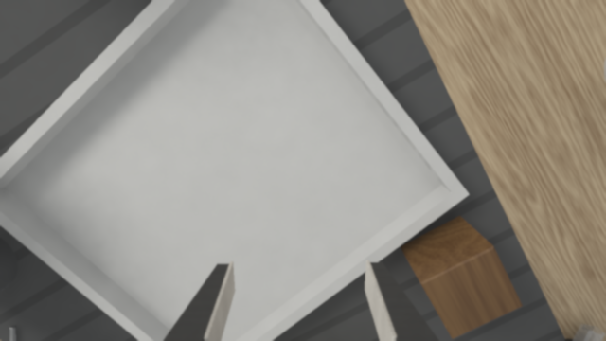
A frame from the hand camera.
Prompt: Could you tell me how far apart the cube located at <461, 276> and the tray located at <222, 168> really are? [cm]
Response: 14.2 centimetres

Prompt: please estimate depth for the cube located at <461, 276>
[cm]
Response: 18.6 centimetres

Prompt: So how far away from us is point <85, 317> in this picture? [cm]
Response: 23.8 centimetres

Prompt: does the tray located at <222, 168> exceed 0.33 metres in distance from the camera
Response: no

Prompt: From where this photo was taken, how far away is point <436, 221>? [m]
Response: 0.222 metres

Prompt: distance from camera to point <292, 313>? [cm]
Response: 21.8 centimetres

